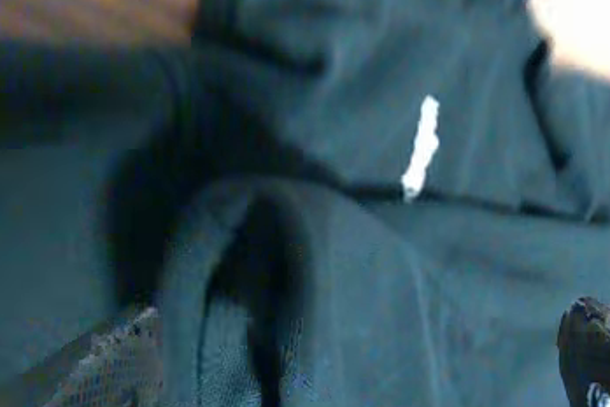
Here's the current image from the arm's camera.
Input: How far does the hand need to go straight ahead to be even with the black fabric at (325, 164)? No need to be exact.
Output: 12 cm
